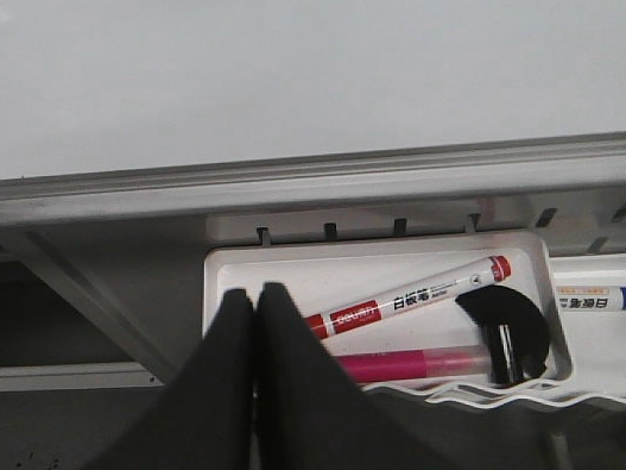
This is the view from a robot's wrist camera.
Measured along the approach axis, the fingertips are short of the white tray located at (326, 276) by 21 centimetres.
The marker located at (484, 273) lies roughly 26 centimetres from the fingertips.
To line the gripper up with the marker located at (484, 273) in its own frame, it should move 13 centimetres to the right and 10 centimetres down.
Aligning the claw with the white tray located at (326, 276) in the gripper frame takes 4 centimetres to the right and 11 centimetres down.
